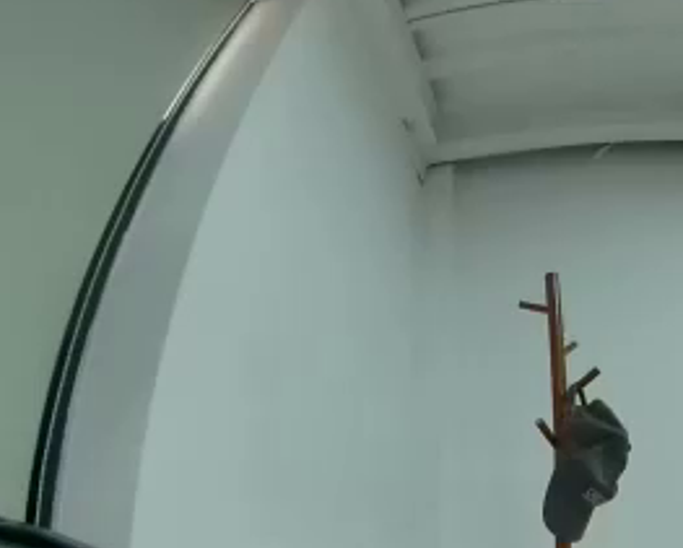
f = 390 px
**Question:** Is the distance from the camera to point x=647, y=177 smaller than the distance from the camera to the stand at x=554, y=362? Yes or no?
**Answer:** No

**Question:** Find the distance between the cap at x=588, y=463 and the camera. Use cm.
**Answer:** About 50 cm from the camera.

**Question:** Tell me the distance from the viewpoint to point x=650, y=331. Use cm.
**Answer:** Its depth is about 105 cm.

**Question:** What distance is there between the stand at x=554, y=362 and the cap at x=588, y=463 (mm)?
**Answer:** I get 245 mm.

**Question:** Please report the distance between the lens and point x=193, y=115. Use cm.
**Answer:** Somewhere near 67 cm.

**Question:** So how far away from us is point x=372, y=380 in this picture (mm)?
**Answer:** About 1107 mm.

